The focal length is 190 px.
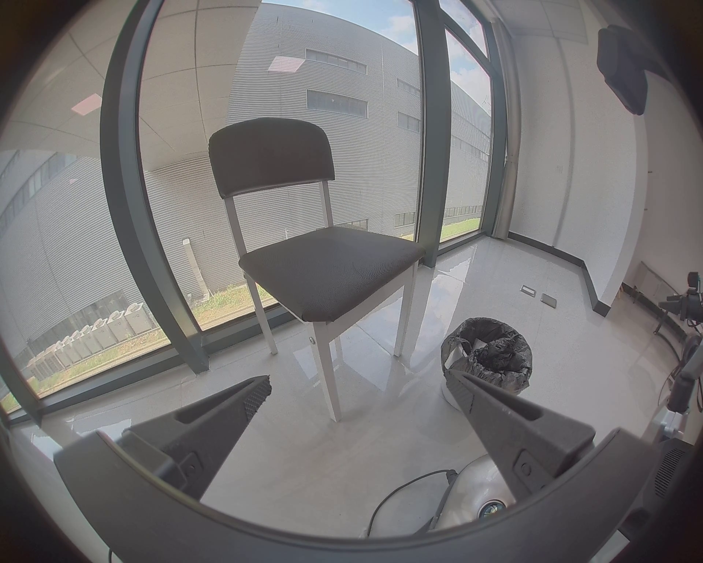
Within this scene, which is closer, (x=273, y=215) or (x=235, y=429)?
(x=235, y=429)

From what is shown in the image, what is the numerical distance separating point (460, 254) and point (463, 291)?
62.9 centimetres

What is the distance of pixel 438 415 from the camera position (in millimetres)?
482

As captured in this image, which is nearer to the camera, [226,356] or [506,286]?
[226,356]

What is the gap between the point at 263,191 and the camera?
63.5 cm

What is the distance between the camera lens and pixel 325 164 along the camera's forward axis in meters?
0.566

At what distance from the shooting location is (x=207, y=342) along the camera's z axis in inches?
25.56

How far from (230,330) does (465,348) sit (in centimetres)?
87.2

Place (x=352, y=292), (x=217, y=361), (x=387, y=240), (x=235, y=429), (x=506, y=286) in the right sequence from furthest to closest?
(x=506, y=286) > (x=217, y=361) > (x=387, y=240) > (x=352, y=292) > (x=235, y=429)

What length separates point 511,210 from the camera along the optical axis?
178.0 centimetres

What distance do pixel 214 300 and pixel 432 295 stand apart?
109.6cm

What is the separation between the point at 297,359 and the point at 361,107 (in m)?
1.173

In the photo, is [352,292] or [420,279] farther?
[420,279]

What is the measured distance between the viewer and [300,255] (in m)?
0.428

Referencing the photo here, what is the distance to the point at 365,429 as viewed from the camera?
46.7cm

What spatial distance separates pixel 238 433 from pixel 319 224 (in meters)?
0.864

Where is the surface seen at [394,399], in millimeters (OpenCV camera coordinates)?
(138, 378, 547)

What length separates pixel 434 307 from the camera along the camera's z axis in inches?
37.12

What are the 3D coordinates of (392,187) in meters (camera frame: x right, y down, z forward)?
(0.241, -0.561, 1.032)

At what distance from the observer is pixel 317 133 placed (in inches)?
20.03

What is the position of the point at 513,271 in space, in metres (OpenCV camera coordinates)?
(1.350, -0.090, 1.276)

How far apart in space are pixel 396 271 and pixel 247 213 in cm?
60.0

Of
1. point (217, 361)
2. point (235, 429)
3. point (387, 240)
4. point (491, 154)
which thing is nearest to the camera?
point (235, 429)
